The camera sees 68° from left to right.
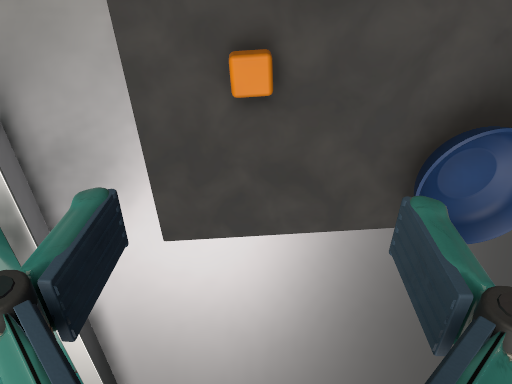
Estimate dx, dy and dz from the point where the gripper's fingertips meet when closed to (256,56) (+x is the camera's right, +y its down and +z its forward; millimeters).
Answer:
(0, -101, 121)

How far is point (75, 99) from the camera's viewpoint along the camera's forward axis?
29.2 cm

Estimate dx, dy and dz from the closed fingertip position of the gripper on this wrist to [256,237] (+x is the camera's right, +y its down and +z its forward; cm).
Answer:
(0.0, 3.5, 23.8)

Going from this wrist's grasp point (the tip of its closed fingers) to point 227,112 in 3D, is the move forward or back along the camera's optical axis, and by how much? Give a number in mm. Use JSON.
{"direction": "forward", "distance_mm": 160}

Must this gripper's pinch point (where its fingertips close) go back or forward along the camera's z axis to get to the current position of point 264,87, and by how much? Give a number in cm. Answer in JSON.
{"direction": "forward", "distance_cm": 13.1}

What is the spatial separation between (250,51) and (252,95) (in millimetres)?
30

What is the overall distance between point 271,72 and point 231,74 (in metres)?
0.028

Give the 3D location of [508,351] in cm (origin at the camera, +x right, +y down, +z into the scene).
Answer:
(5.6, 3.6, 8.5)

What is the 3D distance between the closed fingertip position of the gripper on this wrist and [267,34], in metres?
0.176

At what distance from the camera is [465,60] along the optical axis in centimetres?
28.0

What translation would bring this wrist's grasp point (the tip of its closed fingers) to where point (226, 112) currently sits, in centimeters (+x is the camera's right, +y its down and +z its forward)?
(-2.4, -7.2, 16.0)

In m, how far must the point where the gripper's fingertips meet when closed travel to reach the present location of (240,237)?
0.240

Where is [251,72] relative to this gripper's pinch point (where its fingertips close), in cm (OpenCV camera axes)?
(-0.4, -9.2, 12.5)

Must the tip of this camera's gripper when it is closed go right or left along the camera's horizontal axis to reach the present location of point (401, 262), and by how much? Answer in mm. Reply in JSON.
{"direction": "right", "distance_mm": 48}

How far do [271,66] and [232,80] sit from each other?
0.029 metres

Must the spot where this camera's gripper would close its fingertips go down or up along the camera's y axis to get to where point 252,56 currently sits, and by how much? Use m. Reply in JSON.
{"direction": "up", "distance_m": 0.101}

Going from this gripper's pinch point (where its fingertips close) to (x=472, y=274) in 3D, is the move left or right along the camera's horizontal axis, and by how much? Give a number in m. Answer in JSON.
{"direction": "right", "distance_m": 0.054}

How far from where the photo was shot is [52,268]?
0.098 metres

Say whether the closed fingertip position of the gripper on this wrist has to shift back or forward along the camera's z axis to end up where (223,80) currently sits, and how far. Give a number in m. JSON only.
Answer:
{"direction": "forward", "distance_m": 0.146}

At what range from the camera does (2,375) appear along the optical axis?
83 mm
